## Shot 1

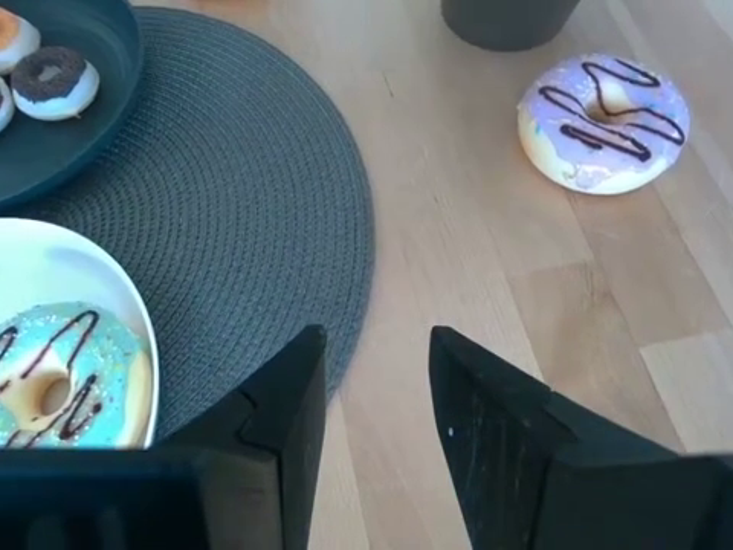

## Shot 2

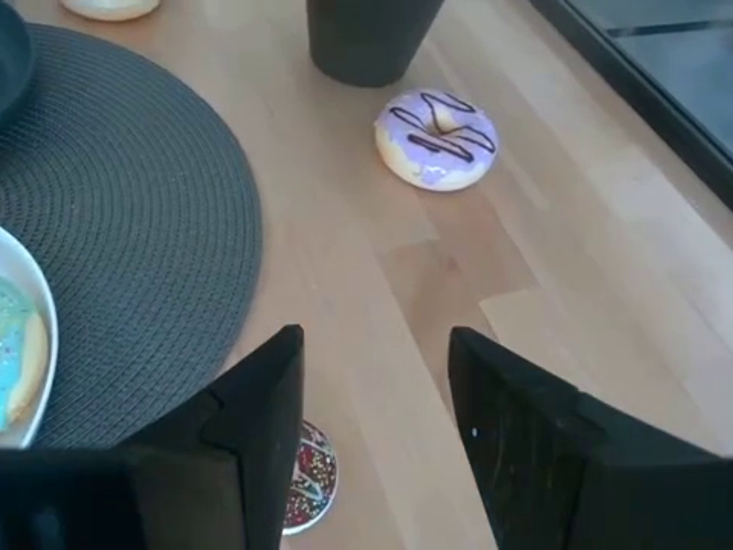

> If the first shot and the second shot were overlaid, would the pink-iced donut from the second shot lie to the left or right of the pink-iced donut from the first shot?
Left
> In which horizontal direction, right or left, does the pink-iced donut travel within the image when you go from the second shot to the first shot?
Right
